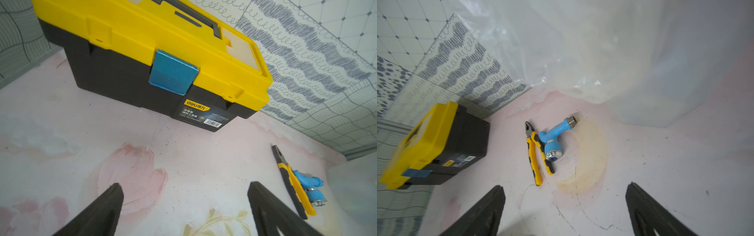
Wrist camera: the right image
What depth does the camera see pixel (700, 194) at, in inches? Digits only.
6.6
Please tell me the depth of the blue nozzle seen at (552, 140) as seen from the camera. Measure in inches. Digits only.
11.8
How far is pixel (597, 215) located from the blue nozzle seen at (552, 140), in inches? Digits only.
6.0
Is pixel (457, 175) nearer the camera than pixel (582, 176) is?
nope
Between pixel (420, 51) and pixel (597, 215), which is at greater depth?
pixel (420, 51)
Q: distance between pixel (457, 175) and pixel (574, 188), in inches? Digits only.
20.9
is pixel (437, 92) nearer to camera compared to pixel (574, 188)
nope
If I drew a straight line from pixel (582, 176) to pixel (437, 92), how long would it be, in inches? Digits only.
23.3
